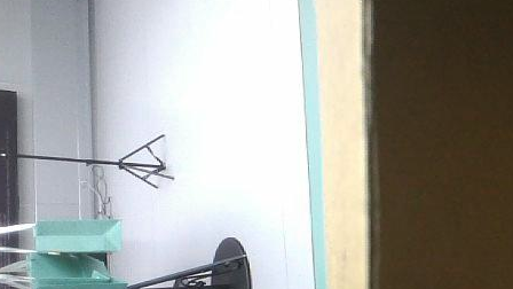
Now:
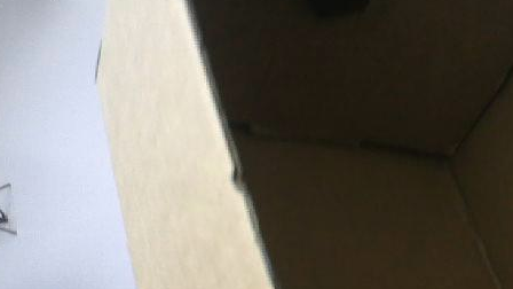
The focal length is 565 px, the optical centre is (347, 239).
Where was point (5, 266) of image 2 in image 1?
[168, 206]
